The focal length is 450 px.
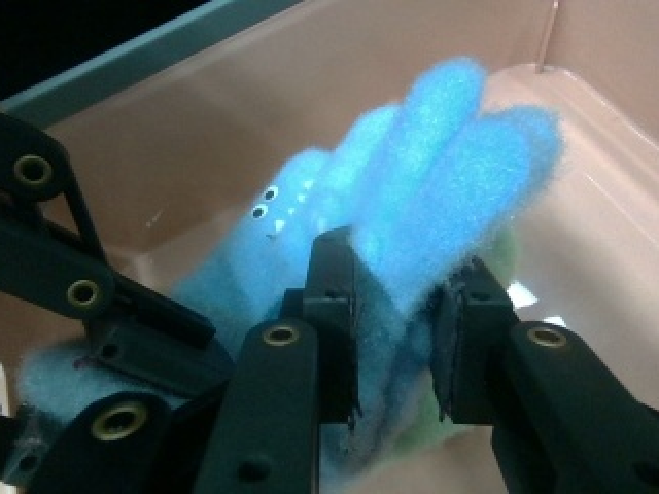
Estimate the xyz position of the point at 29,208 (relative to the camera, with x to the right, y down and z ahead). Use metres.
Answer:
(-0.050, -0.006, 0.077)

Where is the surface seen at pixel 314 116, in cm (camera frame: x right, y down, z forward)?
(-0.6, -5.5, 18.9)

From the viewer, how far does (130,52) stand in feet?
0.465

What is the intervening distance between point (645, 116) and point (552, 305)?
0.093 meters

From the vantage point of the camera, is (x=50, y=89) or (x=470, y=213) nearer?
(x=470, y=213)

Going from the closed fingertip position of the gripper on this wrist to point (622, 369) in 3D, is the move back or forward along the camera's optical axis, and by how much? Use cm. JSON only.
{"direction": "forward", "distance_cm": 3.8}

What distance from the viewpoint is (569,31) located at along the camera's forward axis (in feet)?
0.631

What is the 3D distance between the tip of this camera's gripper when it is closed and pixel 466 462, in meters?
0.082

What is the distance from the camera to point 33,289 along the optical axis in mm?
78

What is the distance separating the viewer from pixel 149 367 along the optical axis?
0.084 meters

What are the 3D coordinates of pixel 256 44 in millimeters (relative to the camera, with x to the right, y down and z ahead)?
(-25, -70, 155)

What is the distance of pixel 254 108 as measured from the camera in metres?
0.174

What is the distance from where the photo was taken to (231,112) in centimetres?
17.1

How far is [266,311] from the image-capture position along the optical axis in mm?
116

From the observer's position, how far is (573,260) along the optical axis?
6.71 inches

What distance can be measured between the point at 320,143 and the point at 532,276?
0.107 meters

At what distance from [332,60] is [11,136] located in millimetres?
127

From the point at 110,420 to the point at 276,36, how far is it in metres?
0.138

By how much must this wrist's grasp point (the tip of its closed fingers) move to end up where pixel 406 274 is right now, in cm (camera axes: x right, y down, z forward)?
(0.0, -0.2, -4.0)

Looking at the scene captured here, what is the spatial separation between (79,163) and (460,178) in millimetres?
144

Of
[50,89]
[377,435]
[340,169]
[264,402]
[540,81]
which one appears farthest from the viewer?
[540,81]

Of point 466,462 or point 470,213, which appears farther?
point 466,462

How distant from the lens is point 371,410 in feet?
0.269

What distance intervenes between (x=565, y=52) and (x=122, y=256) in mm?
221

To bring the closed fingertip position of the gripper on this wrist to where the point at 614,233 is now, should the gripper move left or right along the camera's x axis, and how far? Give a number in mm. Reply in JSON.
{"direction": "right", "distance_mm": 100}

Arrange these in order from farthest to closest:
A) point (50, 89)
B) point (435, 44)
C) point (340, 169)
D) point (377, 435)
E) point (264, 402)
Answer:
1. point (435, 44)
2. point (50, 89)
3. point (340, 169)
4. point (377, 435)
5. point (264, 402)

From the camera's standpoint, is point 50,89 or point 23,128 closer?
point 23,128
